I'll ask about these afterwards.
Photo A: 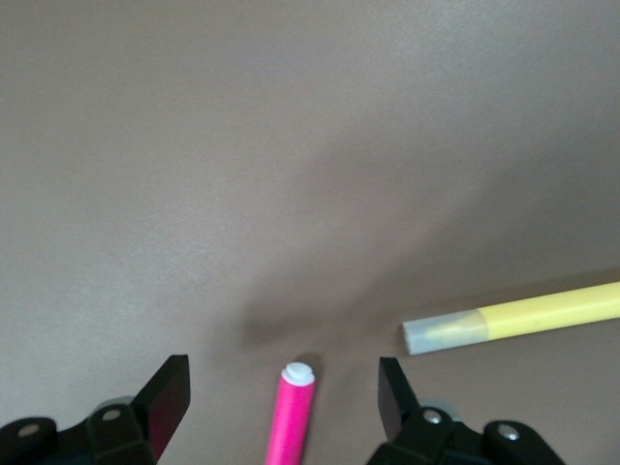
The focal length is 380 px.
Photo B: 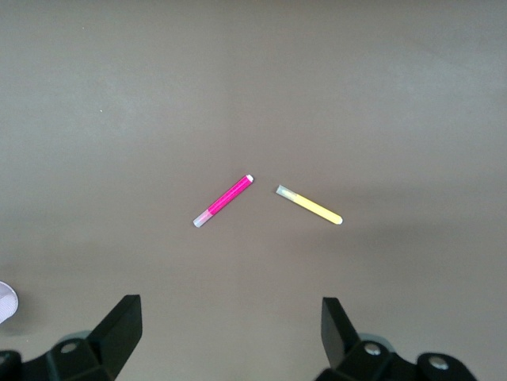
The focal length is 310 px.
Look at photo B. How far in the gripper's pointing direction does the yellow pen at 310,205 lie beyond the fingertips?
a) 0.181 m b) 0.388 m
b
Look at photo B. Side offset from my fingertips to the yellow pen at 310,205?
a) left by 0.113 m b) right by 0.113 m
b
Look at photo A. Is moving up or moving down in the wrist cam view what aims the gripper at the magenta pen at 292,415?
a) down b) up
a
